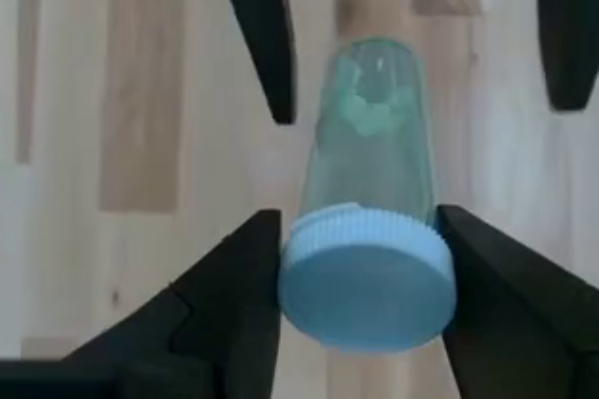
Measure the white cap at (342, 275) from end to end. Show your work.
Actual size ≈ 2.4 cm
Opposite edges: (280, 265), (454, 294)
Size in the image = √((454 − 280)² + (294 − 265)²) = 176 px
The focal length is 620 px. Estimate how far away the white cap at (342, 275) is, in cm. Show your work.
Depth = focal length × actual size ÷ size in the image = 620 × 2.4 ÷ 176 = 8.5 cm
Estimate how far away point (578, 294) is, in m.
0.072
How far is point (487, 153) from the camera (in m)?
0.342
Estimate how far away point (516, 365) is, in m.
0.072
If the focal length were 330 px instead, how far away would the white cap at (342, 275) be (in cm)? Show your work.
Depth = focal length × actual size ÷ size in the image = 330 × 2.4 ÷ 176 = 4.5 cm
